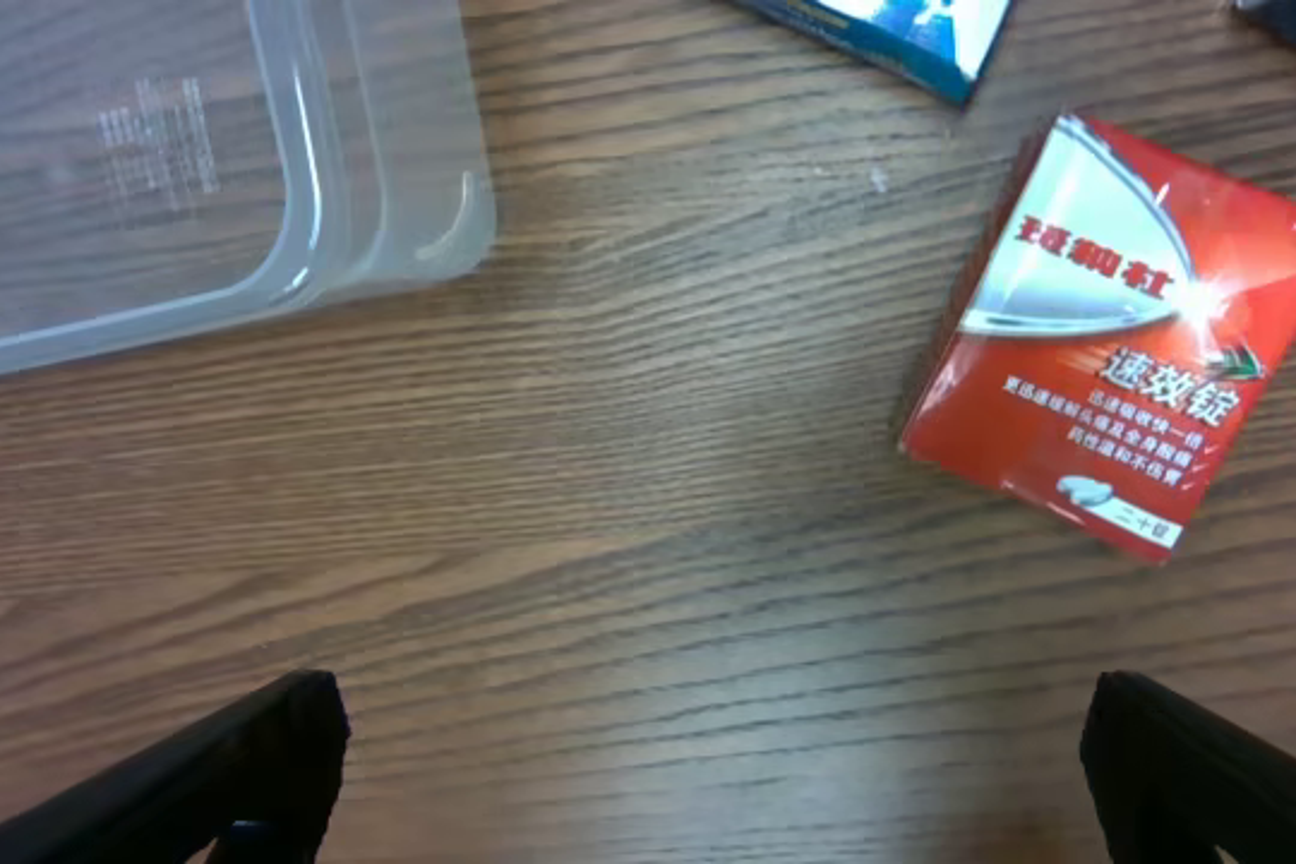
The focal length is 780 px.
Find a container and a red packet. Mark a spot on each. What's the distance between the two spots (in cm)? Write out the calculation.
Container: at (217, 157), depth ≈ 24.7 cm
Red packet: at (1150, 274), depth ≈ 17.7 cm
Gap across the image ≈ 26.3 cm
Depth gap = 24.7 − 17.7 = 7.0 cm
Distance = √(gap across the image² + depth gap²) = √(26.3² + 7.0²) = 27.2 cm
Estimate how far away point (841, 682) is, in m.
0.240
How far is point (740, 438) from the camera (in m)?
0.233
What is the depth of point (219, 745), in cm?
7.4
